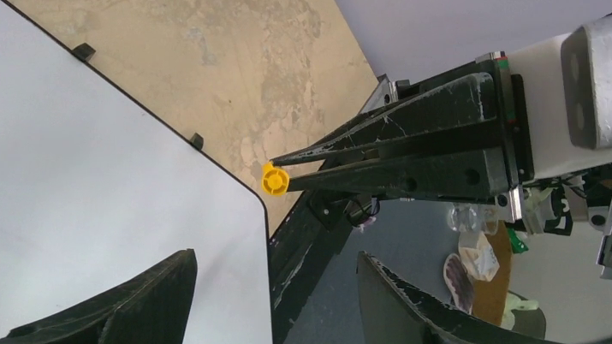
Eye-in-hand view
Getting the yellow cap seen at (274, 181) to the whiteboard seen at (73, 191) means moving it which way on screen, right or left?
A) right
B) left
B

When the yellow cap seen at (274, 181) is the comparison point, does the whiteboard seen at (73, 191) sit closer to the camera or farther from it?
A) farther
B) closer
A

